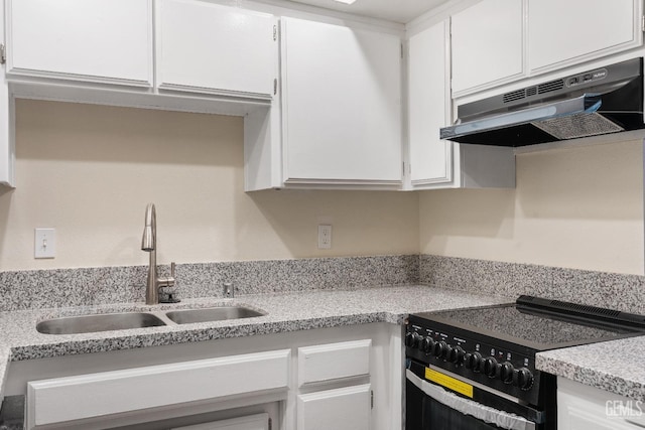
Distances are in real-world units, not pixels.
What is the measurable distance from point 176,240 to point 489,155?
135 cm

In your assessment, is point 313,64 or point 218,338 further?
point 313,64

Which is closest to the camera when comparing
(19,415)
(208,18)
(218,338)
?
(19,415)

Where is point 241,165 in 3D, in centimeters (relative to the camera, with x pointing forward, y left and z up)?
(244, 36, 22)

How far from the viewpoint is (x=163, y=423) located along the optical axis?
1.72m

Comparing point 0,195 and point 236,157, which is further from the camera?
point 236,157

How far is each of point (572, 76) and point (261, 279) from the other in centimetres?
147

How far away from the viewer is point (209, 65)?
206cm

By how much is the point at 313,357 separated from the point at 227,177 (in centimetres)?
94

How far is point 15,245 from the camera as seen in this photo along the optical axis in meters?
2.03

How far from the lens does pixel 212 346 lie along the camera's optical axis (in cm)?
174

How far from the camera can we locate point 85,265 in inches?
84.0

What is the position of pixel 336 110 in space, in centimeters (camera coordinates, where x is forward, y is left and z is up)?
(230, -6, 44)

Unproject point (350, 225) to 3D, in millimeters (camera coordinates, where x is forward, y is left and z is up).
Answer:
(2688, -136, -50)

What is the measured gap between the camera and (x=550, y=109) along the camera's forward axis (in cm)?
166

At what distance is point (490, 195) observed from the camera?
7.98 feet

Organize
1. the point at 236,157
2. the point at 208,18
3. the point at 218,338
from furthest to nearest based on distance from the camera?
1. the point at 236,157
2. the point at 208,18
3. the point at 218,338

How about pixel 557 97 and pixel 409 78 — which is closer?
pixel 557 97

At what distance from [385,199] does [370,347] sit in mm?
993

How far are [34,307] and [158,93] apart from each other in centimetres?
92

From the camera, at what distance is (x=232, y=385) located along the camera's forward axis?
1.74 meters

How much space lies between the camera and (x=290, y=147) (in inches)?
86.9

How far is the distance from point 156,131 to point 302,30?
28.8 inches
